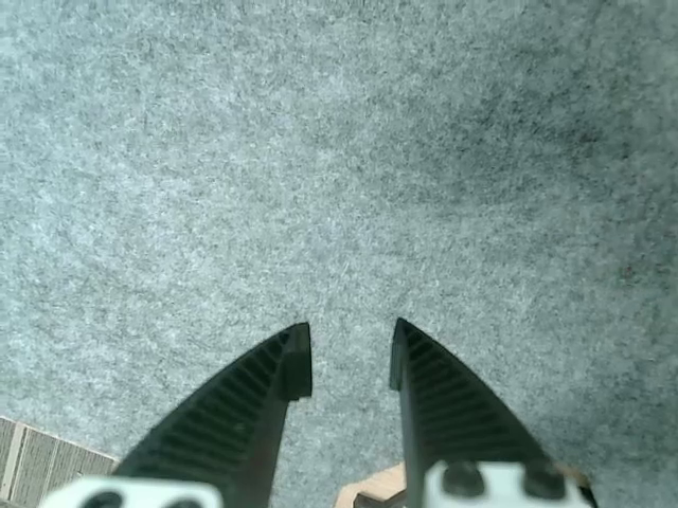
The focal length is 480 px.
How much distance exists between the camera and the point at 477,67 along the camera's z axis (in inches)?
7.78

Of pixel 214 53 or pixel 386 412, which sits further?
pixel 386 412

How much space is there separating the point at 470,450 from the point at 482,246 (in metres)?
0.15

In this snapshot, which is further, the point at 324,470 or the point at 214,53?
the point at 324,470

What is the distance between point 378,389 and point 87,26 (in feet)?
0.69

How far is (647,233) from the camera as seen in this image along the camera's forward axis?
0.21 metres

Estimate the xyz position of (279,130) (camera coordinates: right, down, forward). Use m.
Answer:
(-0.025, -0.055, 0.209)

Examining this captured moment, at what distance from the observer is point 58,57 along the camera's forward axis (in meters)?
0.21

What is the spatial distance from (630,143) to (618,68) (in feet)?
0.10

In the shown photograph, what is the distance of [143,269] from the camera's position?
0.759ft

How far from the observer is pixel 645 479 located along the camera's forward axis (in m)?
0.25

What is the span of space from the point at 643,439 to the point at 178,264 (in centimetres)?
24.7

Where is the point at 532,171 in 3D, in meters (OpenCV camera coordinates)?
(0.085, -0.036, 0.208)

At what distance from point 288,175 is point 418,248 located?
6.8 cm

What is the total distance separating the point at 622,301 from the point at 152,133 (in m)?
0.23

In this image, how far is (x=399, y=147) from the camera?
0.683 feet

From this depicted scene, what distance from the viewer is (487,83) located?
199 mm

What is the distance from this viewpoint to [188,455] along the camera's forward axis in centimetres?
8.4

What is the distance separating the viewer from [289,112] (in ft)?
0.68

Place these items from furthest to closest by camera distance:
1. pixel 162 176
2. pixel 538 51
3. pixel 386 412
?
pixel 386 412
pixel 162 176
pixel 538 51

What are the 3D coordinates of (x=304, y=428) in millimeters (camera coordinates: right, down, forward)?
(-17, 90, 250)

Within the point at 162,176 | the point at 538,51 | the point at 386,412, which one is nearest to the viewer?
the point at 538,51

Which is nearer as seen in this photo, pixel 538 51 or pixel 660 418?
pixel 538 51
